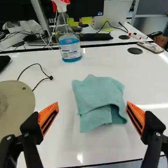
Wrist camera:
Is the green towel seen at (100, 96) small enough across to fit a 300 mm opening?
Yep
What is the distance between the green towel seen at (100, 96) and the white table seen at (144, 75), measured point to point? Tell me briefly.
It's about 277 mm.
